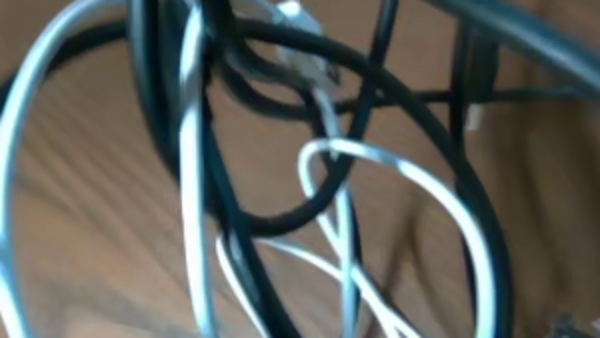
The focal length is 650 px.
Which of the spot at (39, 217) and the spot at (399, 333) is at the front, depth-wise?
1) the spot at (399, 333)
2) the spot at (39, 217)
Answer: 1
Camera distance of the spot at (389, 333)?
1) 0.991 m
2) 0.493 m
3) 0.246 m
Answer: 3
Pick the nearer of the spot at (95, 77) and the spot at (107, 297).
1) the spot at (95, 77)
2) the spot at (107, 297)
Answer: 2
